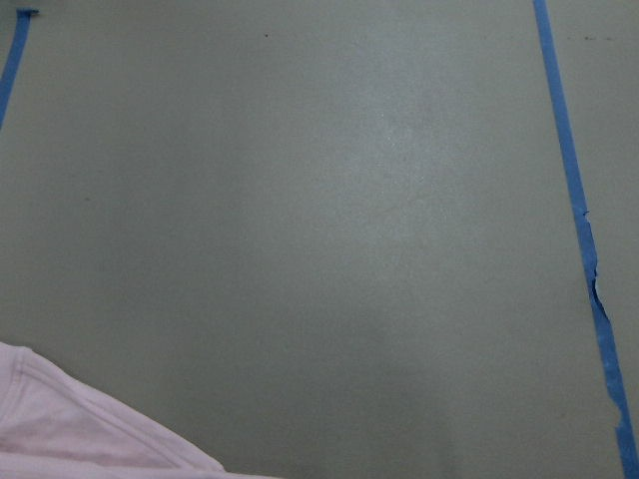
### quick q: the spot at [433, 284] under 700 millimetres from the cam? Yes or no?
Yes

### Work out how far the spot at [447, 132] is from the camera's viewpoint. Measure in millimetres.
325

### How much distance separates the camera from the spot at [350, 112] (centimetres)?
33.0

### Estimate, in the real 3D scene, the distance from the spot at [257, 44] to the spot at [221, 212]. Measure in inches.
5.5

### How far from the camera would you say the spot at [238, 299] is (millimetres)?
282

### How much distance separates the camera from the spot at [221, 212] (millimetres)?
302

